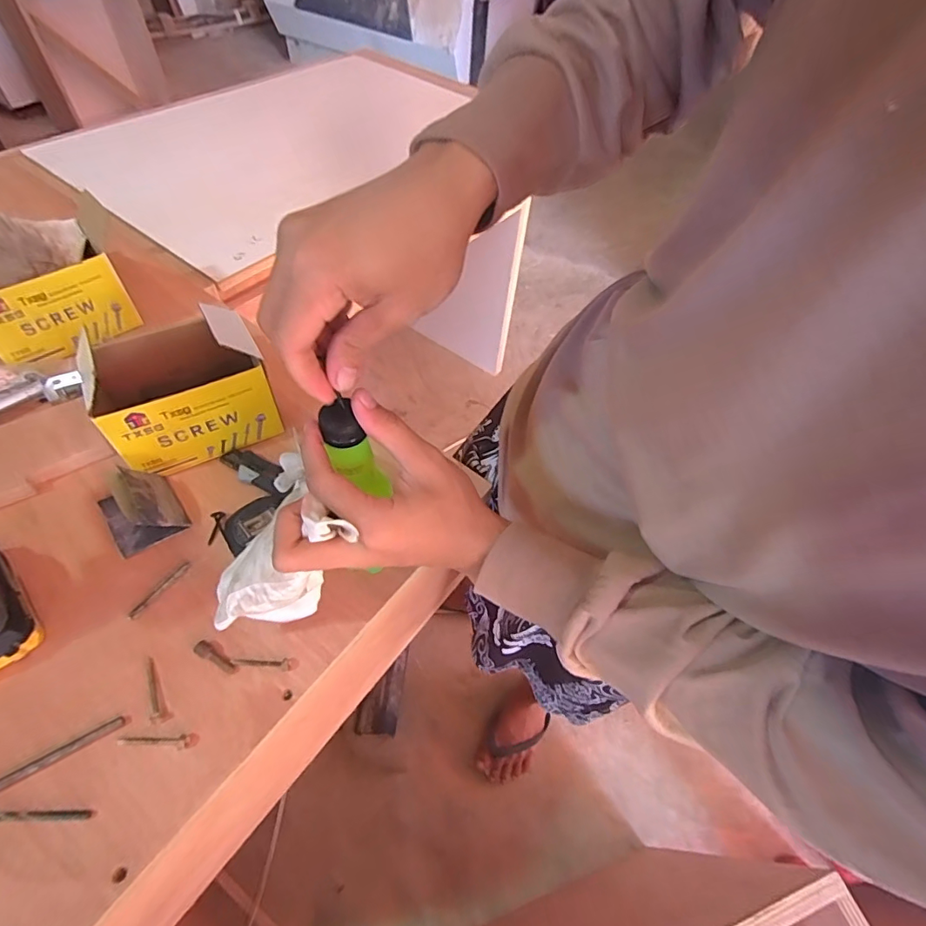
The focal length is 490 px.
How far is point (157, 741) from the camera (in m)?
0.366
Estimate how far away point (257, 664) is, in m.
0.402
